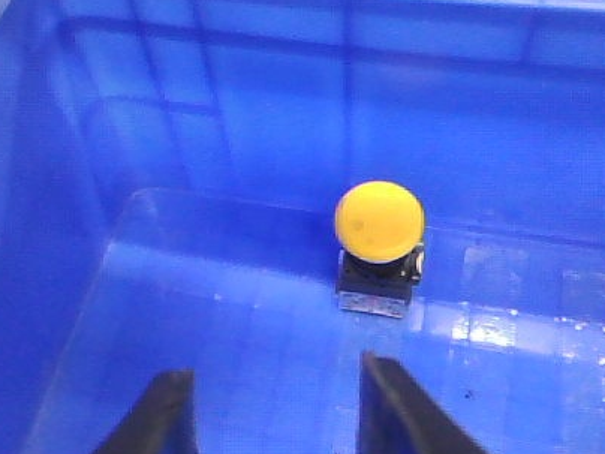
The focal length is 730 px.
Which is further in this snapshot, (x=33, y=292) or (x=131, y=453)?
(x=33, y=292)

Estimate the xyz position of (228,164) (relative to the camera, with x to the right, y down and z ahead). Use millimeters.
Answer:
(-39, -33, 381)

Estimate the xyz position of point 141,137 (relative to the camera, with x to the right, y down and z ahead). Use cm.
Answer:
(-8.3, -4.7, 37.6)

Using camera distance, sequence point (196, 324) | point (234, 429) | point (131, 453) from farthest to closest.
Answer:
point (196, 324)
point (234, 429)
point (131, 453)

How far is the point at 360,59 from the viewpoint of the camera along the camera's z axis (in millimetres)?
299

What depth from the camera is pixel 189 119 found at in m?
0.356

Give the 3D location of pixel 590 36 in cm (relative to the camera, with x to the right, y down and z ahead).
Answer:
(10.3, -6.8, 26.7)

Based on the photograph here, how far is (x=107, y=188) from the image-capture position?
0.388m

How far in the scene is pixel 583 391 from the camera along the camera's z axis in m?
0.343

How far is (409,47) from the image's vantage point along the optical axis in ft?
0.944

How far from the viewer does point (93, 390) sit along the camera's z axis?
13.98 inches

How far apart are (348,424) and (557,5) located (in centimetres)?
19.9

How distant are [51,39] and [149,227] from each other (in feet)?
0.410

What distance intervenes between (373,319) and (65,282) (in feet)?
0.505

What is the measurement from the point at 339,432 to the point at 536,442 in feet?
0.286

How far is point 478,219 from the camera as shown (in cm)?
37.6

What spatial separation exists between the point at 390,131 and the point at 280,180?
7.4 centimetres

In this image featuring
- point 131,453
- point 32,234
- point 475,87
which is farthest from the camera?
point 32,234

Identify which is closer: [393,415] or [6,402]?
[393,415]

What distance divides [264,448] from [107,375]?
86 mm

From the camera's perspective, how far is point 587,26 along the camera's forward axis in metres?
0.263

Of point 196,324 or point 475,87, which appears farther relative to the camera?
point 196,324

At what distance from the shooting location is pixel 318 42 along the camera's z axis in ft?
0.969
